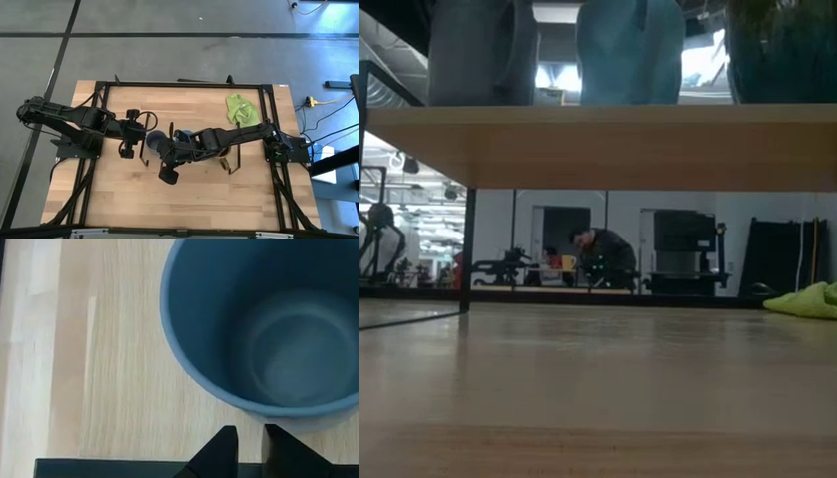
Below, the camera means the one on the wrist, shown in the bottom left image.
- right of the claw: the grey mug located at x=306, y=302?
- yes
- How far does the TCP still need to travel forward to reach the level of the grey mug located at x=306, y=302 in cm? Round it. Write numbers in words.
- nine centimetres
